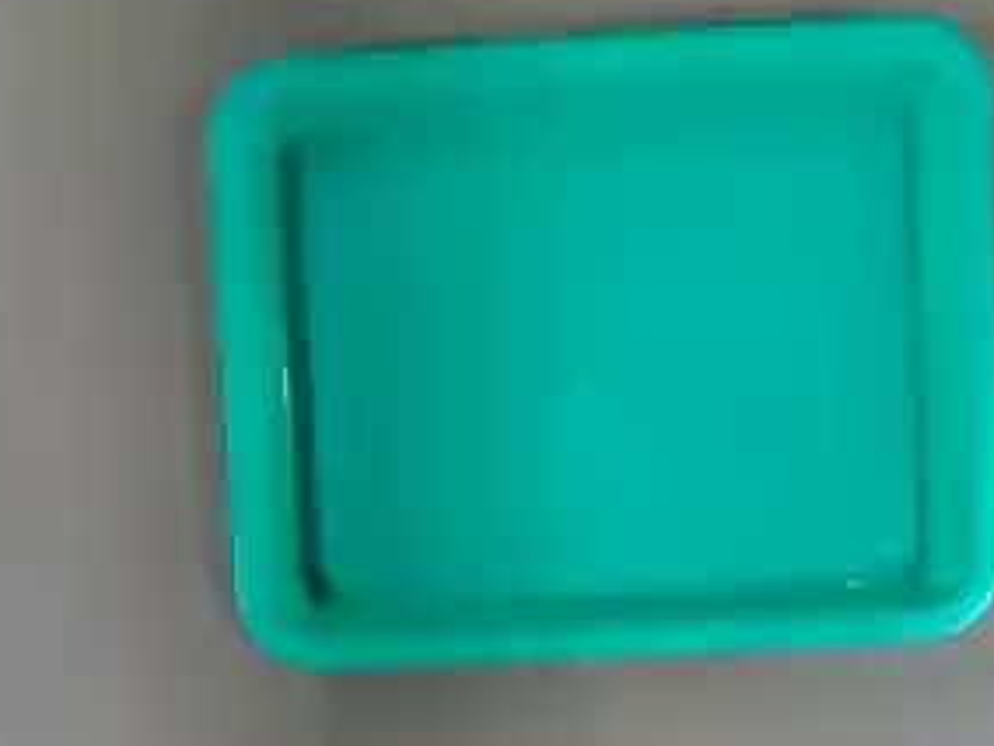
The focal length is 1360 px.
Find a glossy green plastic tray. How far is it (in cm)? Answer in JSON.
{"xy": [614, 327], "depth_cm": 60.7}
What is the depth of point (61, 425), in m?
0.62
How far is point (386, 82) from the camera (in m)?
0.58
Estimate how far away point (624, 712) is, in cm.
61.9
